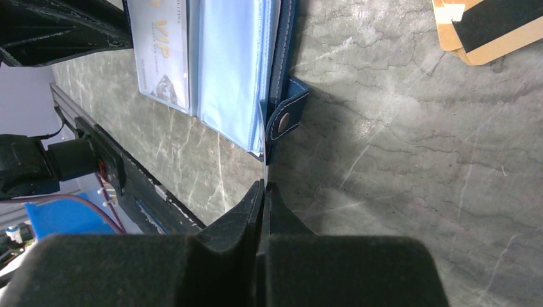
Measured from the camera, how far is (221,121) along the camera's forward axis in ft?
0.65

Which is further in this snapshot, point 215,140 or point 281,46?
point 215,140

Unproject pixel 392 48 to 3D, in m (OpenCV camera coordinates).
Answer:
(0.049, -0.043, 0.115)

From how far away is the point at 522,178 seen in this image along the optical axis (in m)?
0.10

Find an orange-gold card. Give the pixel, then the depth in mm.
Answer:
(490, 29), 88 mm

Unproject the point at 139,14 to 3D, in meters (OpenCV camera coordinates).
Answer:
(-0.103, -0.104, 0.208)

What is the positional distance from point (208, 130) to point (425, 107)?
166mm

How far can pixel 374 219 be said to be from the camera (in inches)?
5.65

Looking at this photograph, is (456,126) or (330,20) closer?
(456,126)

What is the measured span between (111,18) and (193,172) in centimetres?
14.3

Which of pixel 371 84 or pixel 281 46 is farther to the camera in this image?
pixel 281 46

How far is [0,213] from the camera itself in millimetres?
623

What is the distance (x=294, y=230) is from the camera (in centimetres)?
8.1

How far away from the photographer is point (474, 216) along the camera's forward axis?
0.365ft

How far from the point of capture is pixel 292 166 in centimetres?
17.5

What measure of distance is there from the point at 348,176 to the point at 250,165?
0.08 metres

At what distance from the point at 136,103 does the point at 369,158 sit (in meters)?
0.28

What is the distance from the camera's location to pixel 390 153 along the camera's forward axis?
5.05 inches
